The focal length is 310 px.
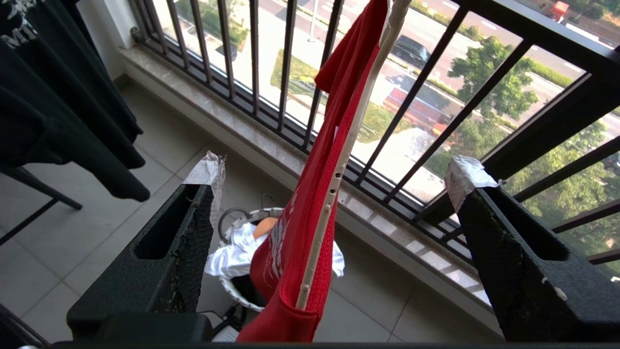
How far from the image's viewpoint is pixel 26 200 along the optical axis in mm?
1228

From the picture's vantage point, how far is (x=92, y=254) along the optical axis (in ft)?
3.89

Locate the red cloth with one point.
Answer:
(286, 271)

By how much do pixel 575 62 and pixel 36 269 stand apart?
1.65m

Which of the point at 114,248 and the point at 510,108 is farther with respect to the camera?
the point at 114,248

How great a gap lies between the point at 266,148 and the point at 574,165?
2.890ft

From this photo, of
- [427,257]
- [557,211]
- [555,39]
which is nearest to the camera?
[555,39]

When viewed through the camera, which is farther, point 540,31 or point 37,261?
point 37,261

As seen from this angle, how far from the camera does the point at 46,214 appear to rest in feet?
4.02

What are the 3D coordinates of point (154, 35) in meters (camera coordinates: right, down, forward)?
(-0.618, -0.572, 1.269)

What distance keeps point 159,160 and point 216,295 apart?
1.993 feet

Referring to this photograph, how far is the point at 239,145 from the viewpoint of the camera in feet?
4.10

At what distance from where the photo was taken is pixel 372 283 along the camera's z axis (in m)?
1.15

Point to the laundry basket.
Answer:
(230,286)

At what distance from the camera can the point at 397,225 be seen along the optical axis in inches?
41.69

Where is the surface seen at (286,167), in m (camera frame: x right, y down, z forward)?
(-0.081, -0.033, 1.156)

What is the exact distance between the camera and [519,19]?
18.48 inches

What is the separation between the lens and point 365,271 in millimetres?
1163

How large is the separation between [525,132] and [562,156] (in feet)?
0.32
